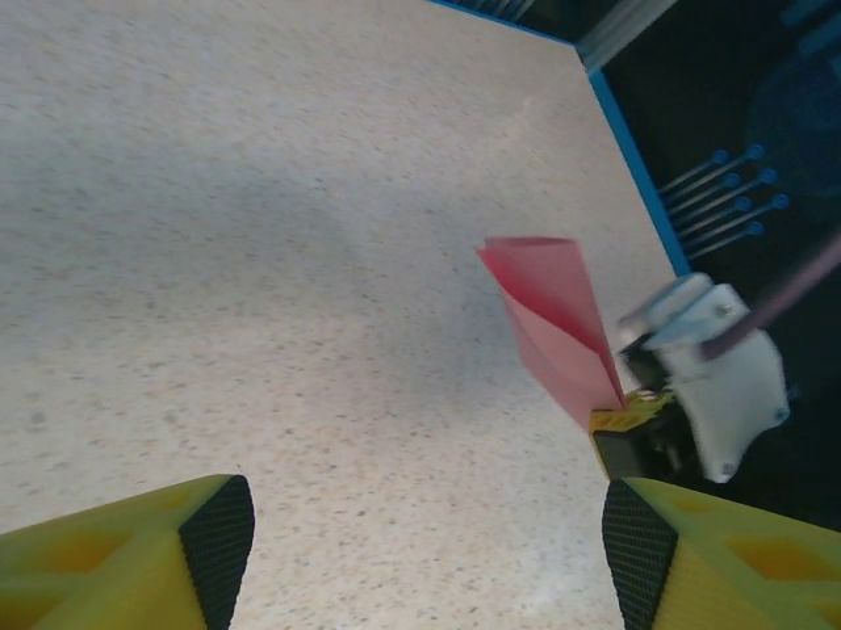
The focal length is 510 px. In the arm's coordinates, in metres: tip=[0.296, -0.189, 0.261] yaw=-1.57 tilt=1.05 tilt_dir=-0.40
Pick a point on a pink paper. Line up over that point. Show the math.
Pink paper: pixel (559, 322)
Going straight down, the gripper lands at: (177, 540)
Offset right in the picture ≈ 0.151 m
Offset up in the picture ≈ 0.112 m
Picture right, in the arm's axes = (cos(yaw), sin(yaw)) = (cos(-1.57), sin(-1.57)) = (0.001, -1.000)
Picture up, in the arm's axes = (-sin(yaw), cos(yaw)) = (1.000, 0.001)
Move = offset right * picture right + offset up * picture up = 0.151 * (0.001, -1.000) + 0.112 * (1.000, 0.001) = (0.112, -0.151) m
Target = tip + move = (0.296, -0.189) + (0.112, -0.151) = (0.408, -0.340) m
Length of the move = sqrt(0.112^2 + (-0.151)^2) = 0.188 m
Lined up already (within 0.02 m)? 0.188 >= 0.02, so no
